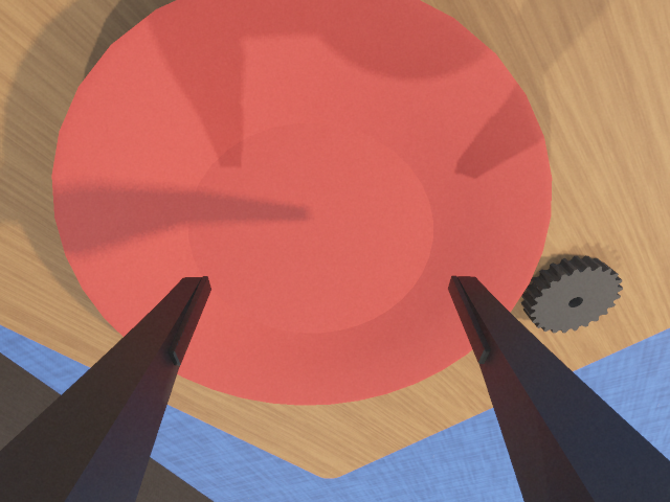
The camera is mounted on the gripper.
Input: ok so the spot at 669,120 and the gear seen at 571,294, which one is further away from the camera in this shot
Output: the gear seen at 571,294
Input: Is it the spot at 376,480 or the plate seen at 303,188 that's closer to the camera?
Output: the plate seen at 303,188
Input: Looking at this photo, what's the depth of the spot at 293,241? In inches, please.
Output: roughly 6.8 inches
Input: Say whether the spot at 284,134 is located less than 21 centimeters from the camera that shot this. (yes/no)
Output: yes
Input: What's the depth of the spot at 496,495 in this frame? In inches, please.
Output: roughly 14.7 inches
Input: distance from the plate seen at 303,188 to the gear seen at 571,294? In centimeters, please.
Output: roughly 16.6 centimeters
